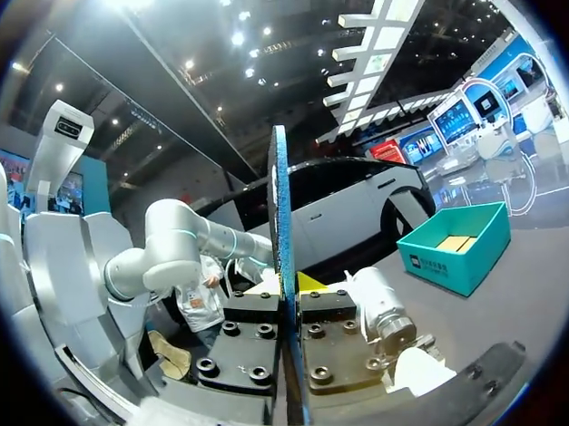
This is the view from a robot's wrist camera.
distance from camera to the point at x=206, y=209, in m? -> 2.88m.
Between the point at x=343, y=218 and the point at x=357, y=61, which is nearer the lens? -> The point at x=343, y=218 sits closer.
The point at x=368, y=113 is further than the point at x=358, y=188 by how much, in m? -> About 2.64m.
Distance from camera to the point at x=306, y=206: does it exceed 5m? -> no
Estimate the distance between the camera and the point at x=188, y=265. In m, please. -> Somewhere near 0.34m.
